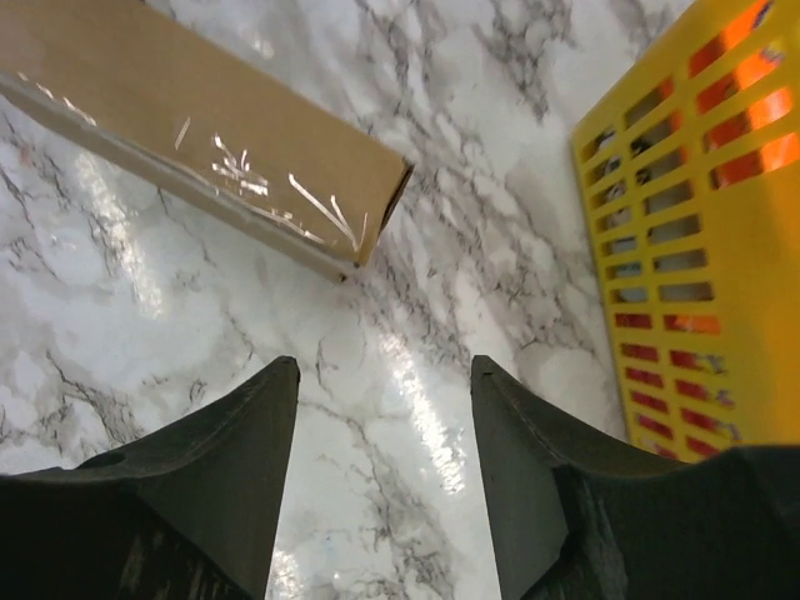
### If the basket at (688,150) were pushed directly away from the centre of the photo, which way would it move in the image, left or right?
right

### Within the frame, could more equal-width items be lined up side by side to the left of the box at (109,74) than to its right?
no

